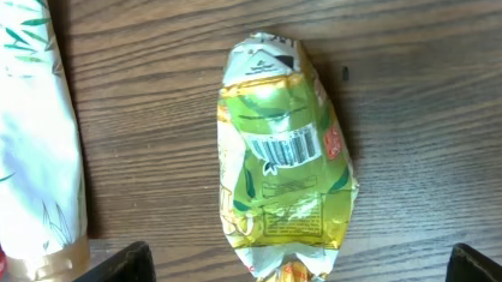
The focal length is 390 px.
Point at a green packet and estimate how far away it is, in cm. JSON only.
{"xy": [290, 183], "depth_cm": 17.5}
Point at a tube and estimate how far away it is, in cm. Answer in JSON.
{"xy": [28, 141], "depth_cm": 23.0}
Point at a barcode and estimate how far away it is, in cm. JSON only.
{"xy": [286, 149], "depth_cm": 16.7}
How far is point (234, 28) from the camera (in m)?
0.212
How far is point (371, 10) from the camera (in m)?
0.192
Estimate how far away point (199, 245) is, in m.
0.271
